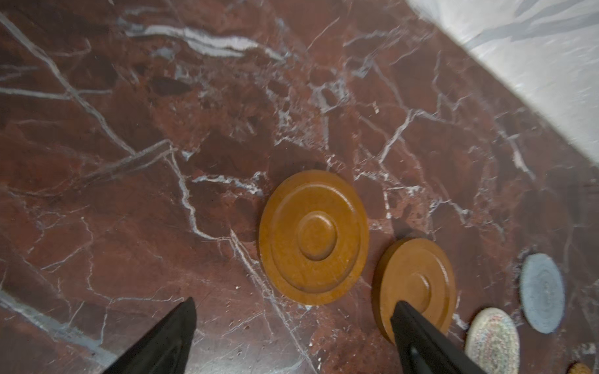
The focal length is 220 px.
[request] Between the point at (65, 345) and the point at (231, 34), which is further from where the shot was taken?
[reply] The point at (231, 34), it's more distant.
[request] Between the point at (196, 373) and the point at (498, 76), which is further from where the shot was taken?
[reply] The point at (498, 76), it's more distant.
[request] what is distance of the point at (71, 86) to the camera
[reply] Depth: 14.6cm.
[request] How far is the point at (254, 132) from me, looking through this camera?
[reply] About 19.2cm from the camera.
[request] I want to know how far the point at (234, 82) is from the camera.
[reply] About 19.0cm from the camera.
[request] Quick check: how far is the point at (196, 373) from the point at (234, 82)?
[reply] I get 21.5cm.
